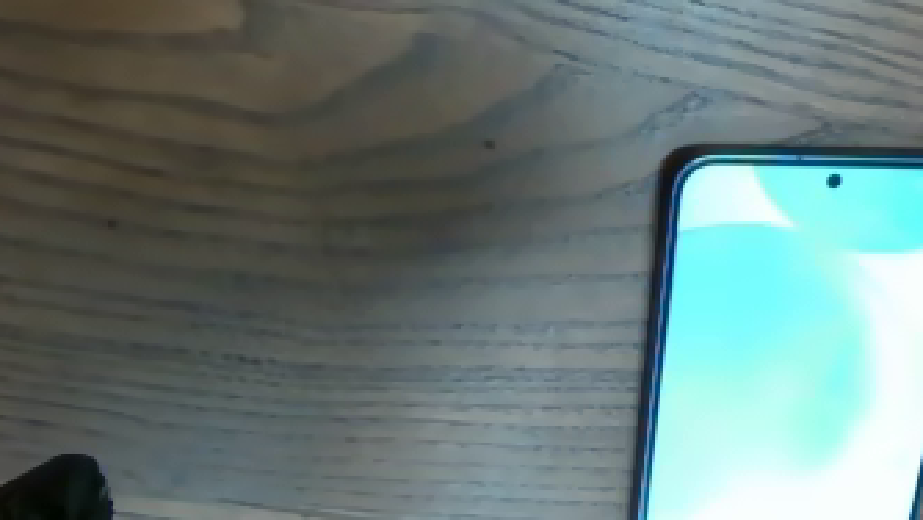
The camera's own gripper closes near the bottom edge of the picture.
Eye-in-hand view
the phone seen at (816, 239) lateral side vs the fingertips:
right
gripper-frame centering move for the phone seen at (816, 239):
6.1 cm to the right / 2.9 cm down
